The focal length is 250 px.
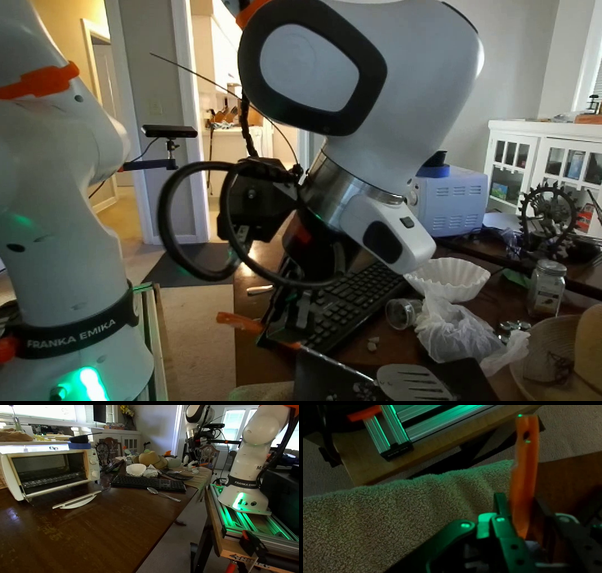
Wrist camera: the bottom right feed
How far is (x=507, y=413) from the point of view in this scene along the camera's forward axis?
1.129ft

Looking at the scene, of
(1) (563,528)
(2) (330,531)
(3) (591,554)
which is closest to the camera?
(3) (591,554)

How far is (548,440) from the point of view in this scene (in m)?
1.109

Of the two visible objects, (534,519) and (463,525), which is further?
(534,519)

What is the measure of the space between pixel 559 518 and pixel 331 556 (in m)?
0.232

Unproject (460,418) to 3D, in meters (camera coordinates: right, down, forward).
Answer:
(0.010, -0.088, 0.304)

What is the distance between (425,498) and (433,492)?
11 mm

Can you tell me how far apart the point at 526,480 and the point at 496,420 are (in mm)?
214

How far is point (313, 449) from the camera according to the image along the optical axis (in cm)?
104.3

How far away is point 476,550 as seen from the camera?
0.392ft

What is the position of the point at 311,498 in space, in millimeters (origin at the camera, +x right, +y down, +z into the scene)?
(-151, 10, 278)

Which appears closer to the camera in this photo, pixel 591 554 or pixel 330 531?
pixel 591 554

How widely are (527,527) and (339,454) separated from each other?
263 mm

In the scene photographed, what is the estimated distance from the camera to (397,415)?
296mm

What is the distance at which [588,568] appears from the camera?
8.2 cm

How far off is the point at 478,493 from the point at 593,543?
0.621 ft

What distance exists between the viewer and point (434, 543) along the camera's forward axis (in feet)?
0.352

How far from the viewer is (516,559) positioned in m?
0.088

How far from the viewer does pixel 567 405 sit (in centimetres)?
112.5

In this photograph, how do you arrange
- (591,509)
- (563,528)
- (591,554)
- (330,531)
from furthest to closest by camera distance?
1. (591,509)
2. (330,531)
3. (563,528)
4. (591,554)

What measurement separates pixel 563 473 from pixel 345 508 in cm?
25.8

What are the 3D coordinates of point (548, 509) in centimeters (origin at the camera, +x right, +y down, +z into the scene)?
(5.5, 1.2, 13.8)
